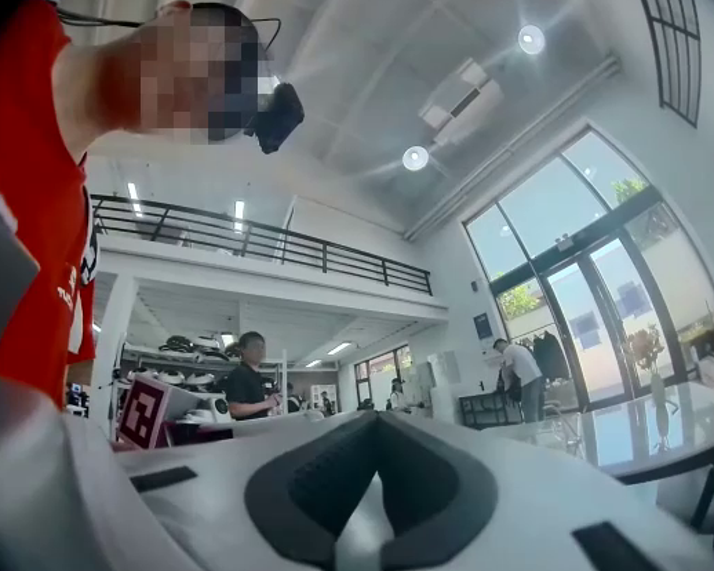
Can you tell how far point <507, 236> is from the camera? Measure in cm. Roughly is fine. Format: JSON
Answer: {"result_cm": 333}
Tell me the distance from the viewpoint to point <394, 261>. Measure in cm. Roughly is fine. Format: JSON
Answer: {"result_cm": 425}
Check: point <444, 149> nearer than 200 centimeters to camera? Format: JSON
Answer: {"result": false}
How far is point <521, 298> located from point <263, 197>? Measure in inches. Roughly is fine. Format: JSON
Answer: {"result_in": 239}
